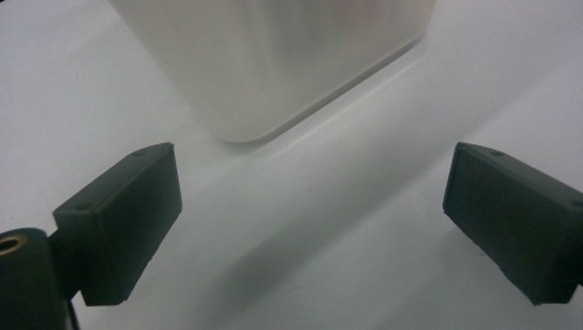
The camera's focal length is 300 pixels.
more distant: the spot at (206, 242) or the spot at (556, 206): The spot at (206, 242)
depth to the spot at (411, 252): 10.6 centimetres
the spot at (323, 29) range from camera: 11.2 centimetres
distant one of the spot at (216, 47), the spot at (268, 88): The spot at (268, 88)
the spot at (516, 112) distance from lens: 12.9 centimetres
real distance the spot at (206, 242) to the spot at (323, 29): 9.6 centimetres
